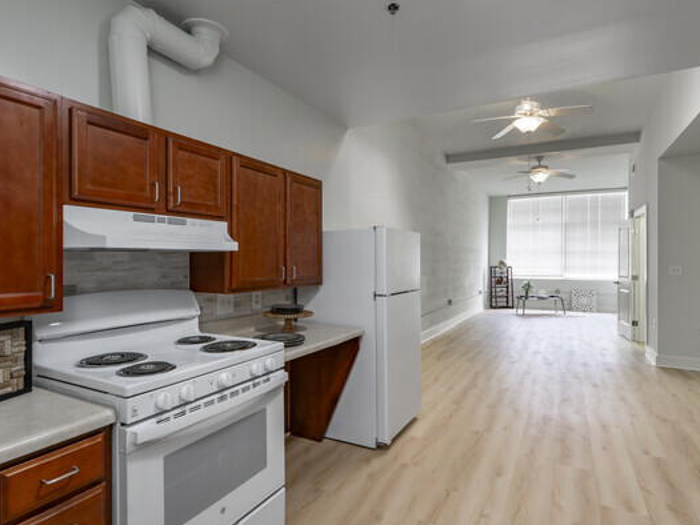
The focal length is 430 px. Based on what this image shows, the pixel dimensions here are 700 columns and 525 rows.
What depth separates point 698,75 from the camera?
355 cm

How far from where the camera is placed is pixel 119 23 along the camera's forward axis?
200 centimetres

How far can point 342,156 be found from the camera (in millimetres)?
4114

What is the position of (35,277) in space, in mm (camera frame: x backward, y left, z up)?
(-1525, 1117, -55)

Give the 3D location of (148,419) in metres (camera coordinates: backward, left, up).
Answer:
(-1.43, 0.67, -0.53)

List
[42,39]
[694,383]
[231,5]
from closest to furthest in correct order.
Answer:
[42,39] → [231,5] → [694,383]

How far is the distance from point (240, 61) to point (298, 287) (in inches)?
61.4

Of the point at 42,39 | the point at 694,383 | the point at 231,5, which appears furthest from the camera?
the point at 694,383

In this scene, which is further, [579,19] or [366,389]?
[366,389]

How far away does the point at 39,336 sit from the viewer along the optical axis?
1.70 meters

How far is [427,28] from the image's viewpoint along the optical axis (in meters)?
2.42

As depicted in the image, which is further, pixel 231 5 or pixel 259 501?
pixel 231 5

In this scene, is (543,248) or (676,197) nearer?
(676,197)

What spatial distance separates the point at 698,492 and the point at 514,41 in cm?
280

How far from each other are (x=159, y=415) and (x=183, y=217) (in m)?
0.97

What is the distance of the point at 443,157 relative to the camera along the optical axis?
750cm

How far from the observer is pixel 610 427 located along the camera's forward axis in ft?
10.8

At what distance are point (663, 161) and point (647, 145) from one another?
0.80 metres

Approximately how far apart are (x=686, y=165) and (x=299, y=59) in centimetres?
463

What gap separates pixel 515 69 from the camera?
2.92 m

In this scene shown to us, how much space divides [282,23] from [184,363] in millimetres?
1906

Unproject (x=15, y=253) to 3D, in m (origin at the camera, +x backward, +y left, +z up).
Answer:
(-1.47, 1.14, 0.03)

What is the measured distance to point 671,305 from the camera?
16.1 ft
